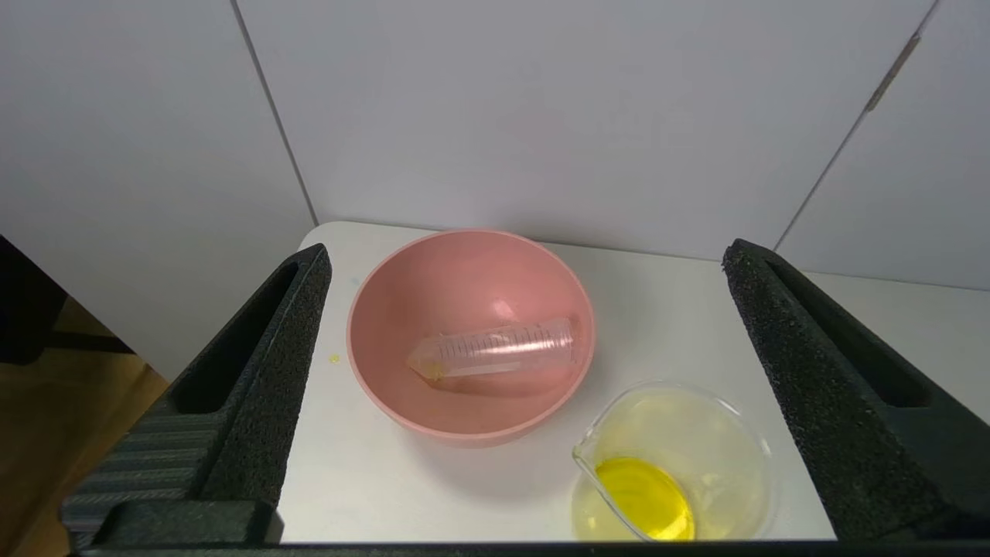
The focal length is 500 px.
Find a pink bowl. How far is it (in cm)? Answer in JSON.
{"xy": [472, 279], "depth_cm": 36.8}
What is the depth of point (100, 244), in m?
0.55
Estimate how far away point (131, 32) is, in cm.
32.9
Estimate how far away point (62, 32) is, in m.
0.34
